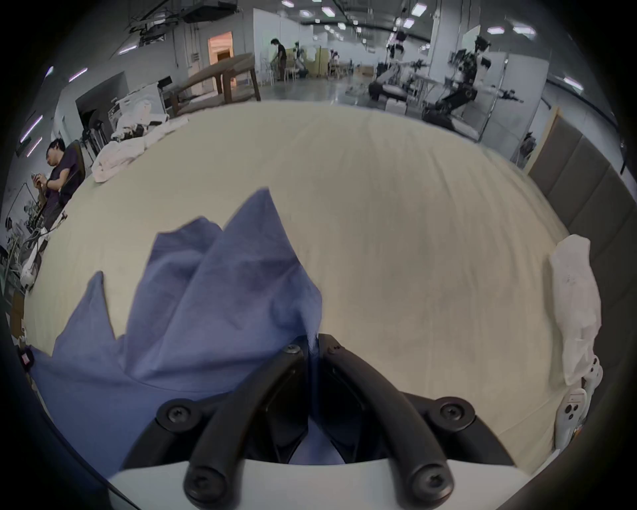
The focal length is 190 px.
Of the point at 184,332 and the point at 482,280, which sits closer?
the point at 184,332

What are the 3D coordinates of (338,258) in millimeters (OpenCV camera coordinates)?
(17, 3, 163)

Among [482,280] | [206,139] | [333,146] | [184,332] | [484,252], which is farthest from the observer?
[206,139]

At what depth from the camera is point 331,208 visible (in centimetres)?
19.7

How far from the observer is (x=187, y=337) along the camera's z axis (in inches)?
4.43

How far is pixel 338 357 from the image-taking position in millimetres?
78

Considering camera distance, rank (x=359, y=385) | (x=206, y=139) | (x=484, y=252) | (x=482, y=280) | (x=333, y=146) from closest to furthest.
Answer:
(x=359, y=385) → (x=482, y=280) → (x=484, y=252) → (x=333, y=146) → (x=206, y=139)

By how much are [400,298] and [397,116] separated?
24.00 inches

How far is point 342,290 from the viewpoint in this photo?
148mm

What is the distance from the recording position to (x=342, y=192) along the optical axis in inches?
8.33

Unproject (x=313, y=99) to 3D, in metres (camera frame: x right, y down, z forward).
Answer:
(-0.104, -2.802, 2.623)

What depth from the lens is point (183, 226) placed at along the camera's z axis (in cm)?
17.1

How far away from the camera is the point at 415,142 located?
329 mm

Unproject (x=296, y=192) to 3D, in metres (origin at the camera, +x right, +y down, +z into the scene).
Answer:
(-0.025, -0.072, 0.209)

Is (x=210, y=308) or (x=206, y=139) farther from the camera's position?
(x=206, y=139)

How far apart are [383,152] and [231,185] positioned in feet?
0.812

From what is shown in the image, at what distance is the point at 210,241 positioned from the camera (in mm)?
163

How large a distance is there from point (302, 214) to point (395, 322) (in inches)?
5.27

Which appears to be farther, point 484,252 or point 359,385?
point 484,252

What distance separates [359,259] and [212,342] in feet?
0.453

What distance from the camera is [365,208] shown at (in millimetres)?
199

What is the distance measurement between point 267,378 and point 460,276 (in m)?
0.191

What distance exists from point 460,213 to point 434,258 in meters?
0.108
